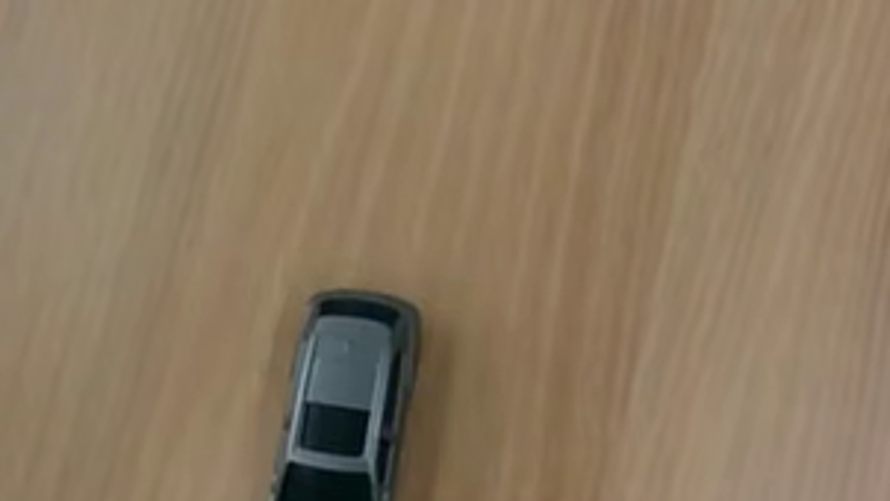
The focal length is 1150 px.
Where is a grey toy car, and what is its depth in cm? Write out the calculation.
Position in the image: (352, 372)
Edge pixels: (285, 437), (395, 456)
Apparent size = √((395 - 285)² + (456 - 437)²) = 112 px
Physical size ≈ 2.4 cm
Distance = focal length · physical size / apparent size = 1150 · 2.4 / 112 = 24.6 cm
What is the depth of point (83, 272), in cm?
26.9
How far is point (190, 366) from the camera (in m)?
0.266
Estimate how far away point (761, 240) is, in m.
0.267
